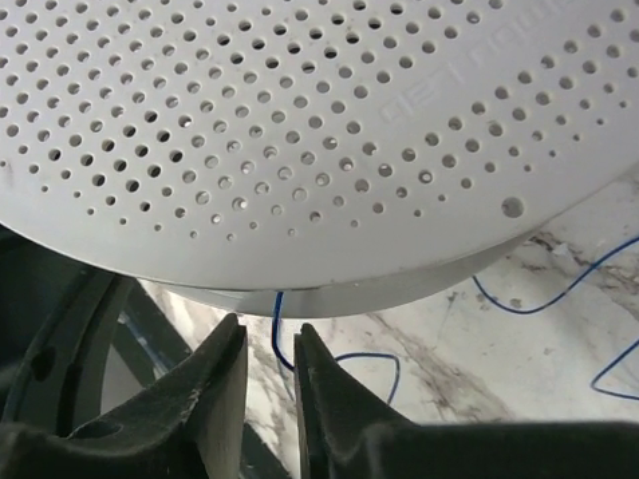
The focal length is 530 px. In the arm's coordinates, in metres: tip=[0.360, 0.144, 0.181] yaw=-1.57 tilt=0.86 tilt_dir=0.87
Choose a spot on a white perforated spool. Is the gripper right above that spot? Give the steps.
White perforated spool: at (216, 114)
Where the gripper would land: (498, 215)
Error right in the picture ≈ 0.023 m (measured in the arm's xy plane; from this camera angle, the point appears left of the landing spot)
Error up in the picture ≈ 0.063 m
Picture right, in the arm's axes = (cos(yaw), sin(yaw)) = (cos(-1.57), sin(-1.57)) = (0.001, -1.000)
Picture up, in the arm's axes = (-sin(yaw), cos(yaw)) = (1.000, 0.001)
Move = error right × picture right + error up × picture up = 0.023 × (0.001, -1.000) + 0.063 × (1.000, 0.001) = (0.063, -0.023) m
Target = tip + move = (0.360, 0.144) + (0.063, -0.023) = (0.423, 0.121) m
Length of the move = √(0.063² + (-0.023)²) = 0.067 m
Lined up (within 0.02 m)? 0.067 ≥ 0.02, so no
